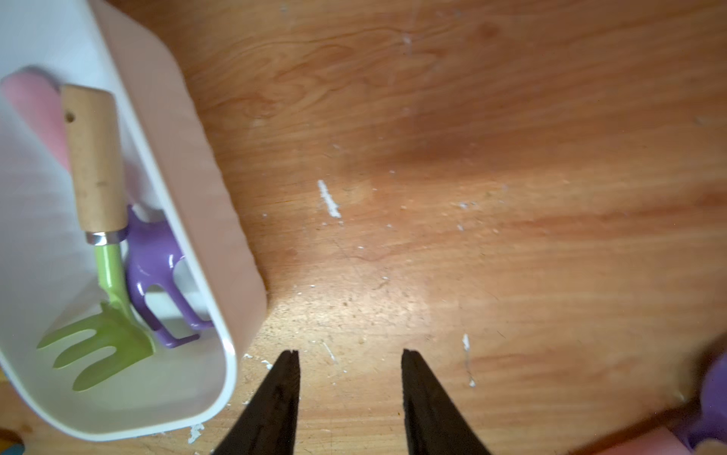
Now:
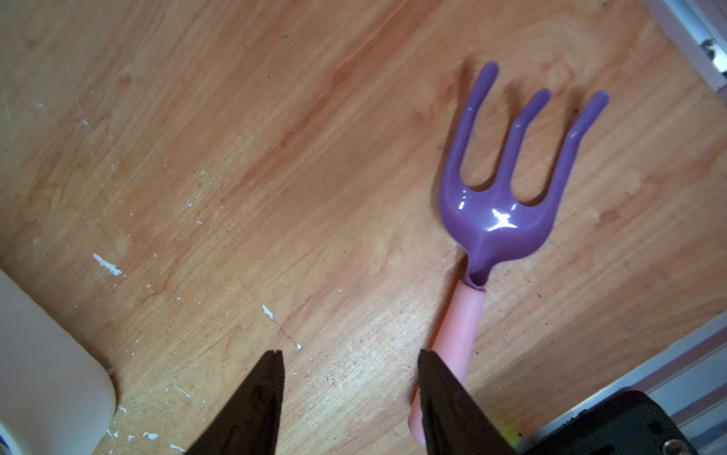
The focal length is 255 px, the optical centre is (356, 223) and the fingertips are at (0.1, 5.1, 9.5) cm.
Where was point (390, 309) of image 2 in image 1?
[577, 405]
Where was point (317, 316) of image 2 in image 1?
[509, 372]
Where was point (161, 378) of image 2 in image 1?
[315, 329]
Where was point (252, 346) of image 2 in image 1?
[428, 358]
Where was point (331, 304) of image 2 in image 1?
[529, 372]
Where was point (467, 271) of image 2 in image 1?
[684, 428]
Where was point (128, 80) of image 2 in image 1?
[493, 34]
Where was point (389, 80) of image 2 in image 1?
out of view
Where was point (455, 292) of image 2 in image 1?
[652, 432]
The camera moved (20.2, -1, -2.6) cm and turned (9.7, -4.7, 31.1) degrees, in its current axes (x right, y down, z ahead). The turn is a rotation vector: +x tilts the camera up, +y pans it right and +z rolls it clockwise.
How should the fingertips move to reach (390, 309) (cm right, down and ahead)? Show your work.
In image 1: (577, 405)
Lens distortion: small
Corrected for the turn = (577, 405) rotated by (-9.7, 4.7, -31.1) degrees = (734, 312)
Parallax in x = 734 - 390 = 344 px
Pixels from centre = 734 - 356 = 378 px
Depth = (focal length × move right - pixels from centre × move ahead) / parallax = (255 × 20.2 - 378 × (-2.6)) / 344 = (5151 - (-982.8)) / 344 = 6133.8 / 344 = 17.8 cm
Right of the camera ≈ 2.3 cm
Down from the camera ≈ 5.6 cm
From the fingertips = (right, down, depth) - fingertips = (2.3, 5.6, 17.8) - (0.1, 5.1, 9.5) = (2.2, 0.5, 8.3) cm
If I closed now, would that point be between the fingertips? no
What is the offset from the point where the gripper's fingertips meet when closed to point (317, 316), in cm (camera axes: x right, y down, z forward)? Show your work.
In image 1: (509, 372)
Lens distortion: small
Corrected for the turn = (509, 372) rotated by (-9.7, 4.7, -31.1) degrees = (633, 318)
Parallax in x = 633 - 317 = 316 px
Pixels from centre = 633 - 356 = 277 px
Depth = (focal length × move right - pixels from centre × move ahead) / parallax = (255 × 20.2 - 277 × (-2.6)) / 316 = (5151 - (-720.2)) / 316 = 5871.2 / 316 = 18.6 cm
Right of the camera ≈ -2.9 cm
Down from the camera ≈ 6.3 cm
From the fingertips = (right, down, depth) - fingertips = (-2.9, 6.3, 18.6) - (0.1, 5.1, 9.5) = (-3.0, 1.2, 9.1) cm
If I closed now, would that point be between the fingertips? no
